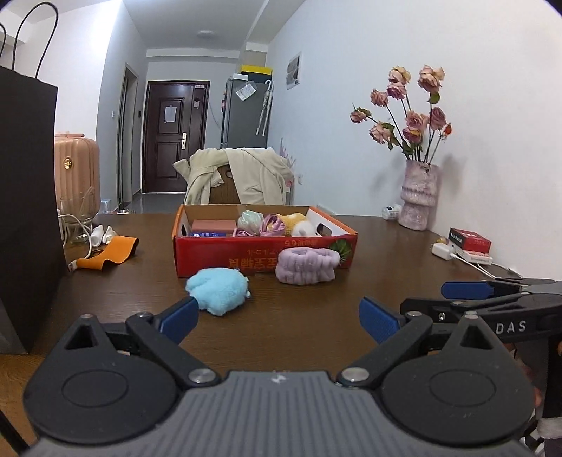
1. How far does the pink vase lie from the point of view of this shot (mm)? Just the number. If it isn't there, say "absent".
790
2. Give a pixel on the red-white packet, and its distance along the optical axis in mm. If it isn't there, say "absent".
(x=469, y=243), 582mm
